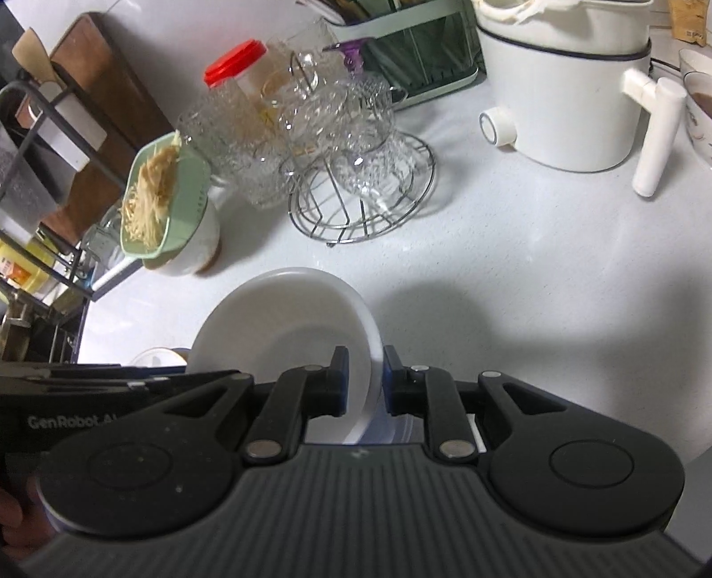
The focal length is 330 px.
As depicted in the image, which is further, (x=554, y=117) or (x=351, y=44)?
(x=351, y=44)

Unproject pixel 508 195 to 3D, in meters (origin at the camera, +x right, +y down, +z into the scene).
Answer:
(0.138, -0.072, 0.281)

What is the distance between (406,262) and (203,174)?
0.24 meters

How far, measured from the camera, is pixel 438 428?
6.2 cm

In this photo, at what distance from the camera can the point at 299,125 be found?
0.23m

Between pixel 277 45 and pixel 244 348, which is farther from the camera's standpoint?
pixel 277 45

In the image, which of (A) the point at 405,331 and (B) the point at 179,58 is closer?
(A) the point at 405,331

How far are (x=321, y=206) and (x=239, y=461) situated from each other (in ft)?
1.07

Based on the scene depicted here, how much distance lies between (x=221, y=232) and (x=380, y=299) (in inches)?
10.07

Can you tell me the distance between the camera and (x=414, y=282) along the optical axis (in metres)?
0.27

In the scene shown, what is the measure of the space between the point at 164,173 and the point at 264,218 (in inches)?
5.73

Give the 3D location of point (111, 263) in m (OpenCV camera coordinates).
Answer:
(-0.468, -0.017, 0.492)

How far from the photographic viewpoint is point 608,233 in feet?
0.74

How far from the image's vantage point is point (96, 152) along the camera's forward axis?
0.30 metres

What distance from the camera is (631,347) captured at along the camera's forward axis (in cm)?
17.8

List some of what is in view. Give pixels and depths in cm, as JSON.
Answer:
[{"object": "white plate", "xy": [285, 320], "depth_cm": 18.6}]

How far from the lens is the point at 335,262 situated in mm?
315

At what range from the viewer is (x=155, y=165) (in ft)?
0.85
